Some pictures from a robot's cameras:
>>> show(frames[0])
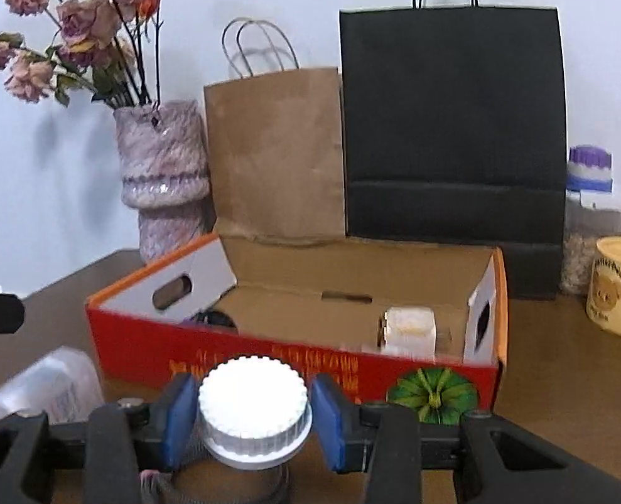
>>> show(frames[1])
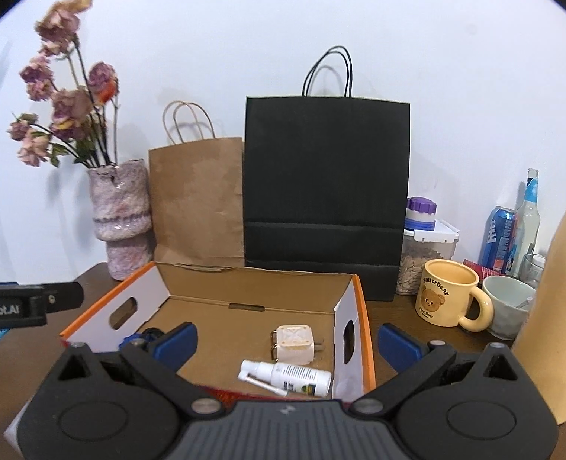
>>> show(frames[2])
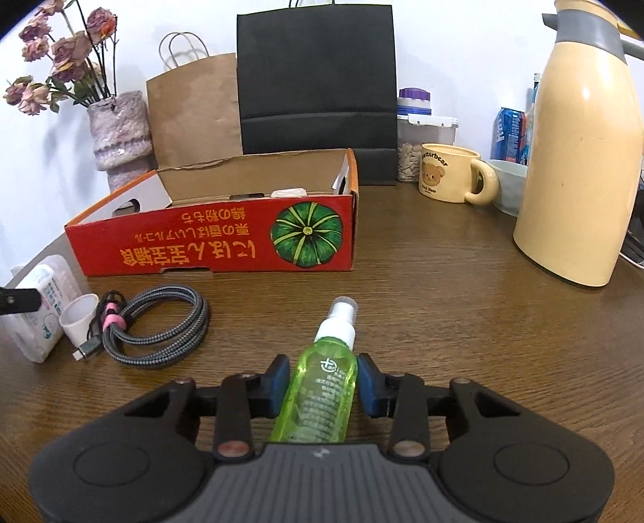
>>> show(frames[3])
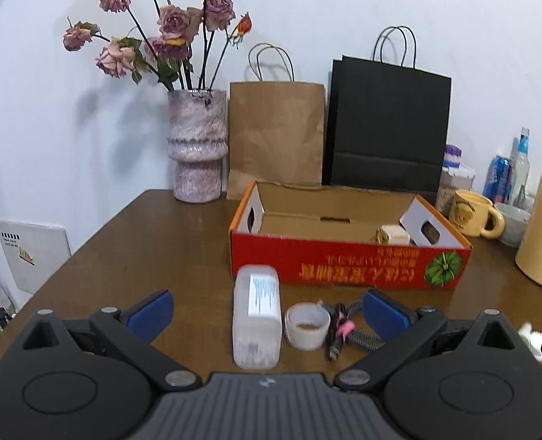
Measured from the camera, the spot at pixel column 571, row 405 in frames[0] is 31 cm away.
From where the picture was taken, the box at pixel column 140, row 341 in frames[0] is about 35 cm away.
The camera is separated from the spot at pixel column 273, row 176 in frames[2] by 43 cm.
